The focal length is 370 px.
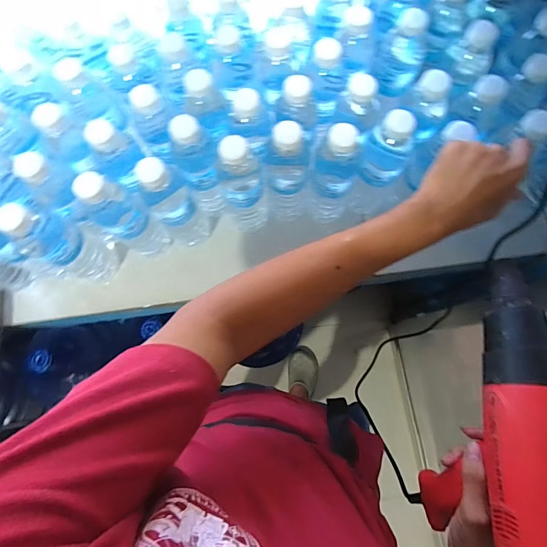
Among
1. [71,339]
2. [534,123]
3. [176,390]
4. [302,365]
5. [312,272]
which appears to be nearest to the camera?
[176,390]

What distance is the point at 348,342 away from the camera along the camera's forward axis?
1.359 metres

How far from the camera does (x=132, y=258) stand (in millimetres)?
586

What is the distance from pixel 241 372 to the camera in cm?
132.2

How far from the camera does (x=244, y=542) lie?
218 mm

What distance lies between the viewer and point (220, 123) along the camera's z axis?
447mm

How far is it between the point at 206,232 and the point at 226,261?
0.060 meters

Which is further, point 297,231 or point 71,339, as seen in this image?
point 71,339

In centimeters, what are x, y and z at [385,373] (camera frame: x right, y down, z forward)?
(40.6, 36.2, 133.6)

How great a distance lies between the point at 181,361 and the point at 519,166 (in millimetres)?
345

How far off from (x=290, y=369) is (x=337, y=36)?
1.050 metres

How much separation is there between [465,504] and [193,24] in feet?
2.010

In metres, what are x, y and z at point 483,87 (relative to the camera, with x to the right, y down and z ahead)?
(0.243, -0.216, 0.418)

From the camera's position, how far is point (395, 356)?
1.321 meters

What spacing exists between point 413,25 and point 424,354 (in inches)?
43.41

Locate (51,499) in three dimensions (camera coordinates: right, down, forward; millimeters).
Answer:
(-97, 99, 165)

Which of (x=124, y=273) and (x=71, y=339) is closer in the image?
(x=124, y=273)

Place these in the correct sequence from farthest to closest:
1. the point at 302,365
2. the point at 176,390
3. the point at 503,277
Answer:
1. the point at 302,365
2. the point at 503,277
3. the point at 176,390

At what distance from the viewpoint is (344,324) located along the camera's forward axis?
1.366 meters

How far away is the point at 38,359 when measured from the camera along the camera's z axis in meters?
0.896

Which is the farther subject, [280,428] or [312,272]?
[280,428]

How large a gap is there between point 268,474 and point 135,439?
154 millimetres

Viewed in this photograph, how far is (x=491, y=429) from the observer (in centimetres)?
31.9
